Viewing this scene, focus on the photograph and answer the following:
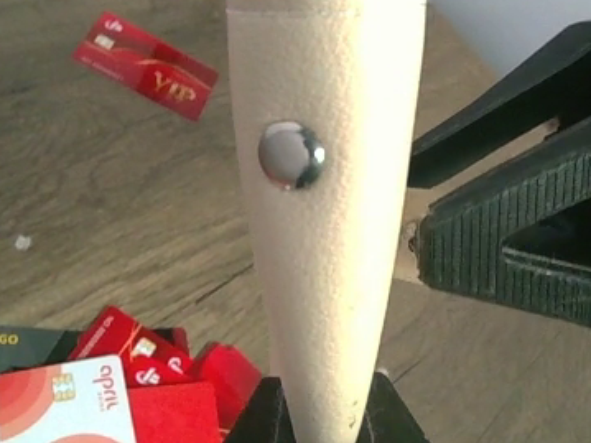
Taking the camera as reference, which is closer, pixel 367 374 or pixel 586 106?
pixel 367 374

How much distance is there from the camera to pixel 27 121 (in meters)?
0.357

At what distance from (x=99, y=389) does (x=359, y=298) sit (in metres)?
0.263

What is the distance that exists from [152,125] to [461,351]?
24.4cm

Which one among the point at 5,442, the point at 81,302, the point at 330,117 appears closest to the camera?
the point at 330,117

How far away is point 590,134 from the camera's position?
0.376ft

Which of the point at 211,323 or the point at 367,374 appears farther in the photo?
the point at 211,323

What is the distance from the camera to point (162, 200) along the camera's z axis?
37.3 cm

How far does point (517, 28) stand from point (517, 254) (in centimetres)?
59.6

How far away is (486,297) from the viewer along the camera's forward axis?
0.122 m

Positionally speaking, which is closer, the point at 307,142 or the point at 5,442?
the point at 307,142

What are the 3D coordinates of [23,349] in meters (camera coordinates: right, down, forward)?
(-0.122, 0.057, 0.298)

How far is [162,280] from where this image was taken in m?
0.348

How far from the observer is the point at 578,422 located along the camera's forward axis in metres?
0.438

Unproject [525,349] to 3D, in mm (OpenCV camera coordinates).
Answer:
(161, 89, 450)

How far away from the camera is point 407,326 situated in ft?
1.349

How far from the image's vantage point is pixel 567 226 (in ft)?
0.476

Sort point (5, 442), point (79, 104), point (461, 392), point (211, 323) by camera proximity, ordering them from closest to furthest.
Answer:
point (5, 442)
point (211, 323)
point (79, 104)
point (461, 392)

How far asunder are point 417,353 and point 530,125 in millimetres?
275

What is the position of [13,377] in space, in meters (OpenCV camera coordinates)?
(-0.121, 0.067, 0.287)

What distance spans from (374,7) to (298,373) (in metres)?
0.038

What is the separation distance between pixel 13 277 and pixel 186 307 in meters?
0.086

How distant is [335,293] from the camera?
62 millimetres
